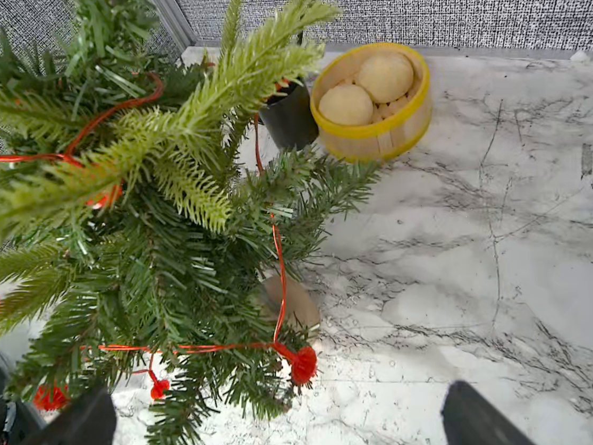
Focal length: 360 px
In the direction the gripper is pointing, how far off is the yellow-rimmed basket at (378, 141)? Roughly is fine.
around 395 mm
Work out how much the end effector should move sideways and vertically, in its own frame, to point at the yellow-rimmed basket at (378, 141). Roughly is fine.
128 mm right, then 53 mm down
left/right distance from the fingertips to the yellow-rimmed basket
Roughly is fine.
128 mm right
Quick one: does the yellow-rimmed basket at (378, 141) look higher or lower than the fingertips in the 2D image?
higher
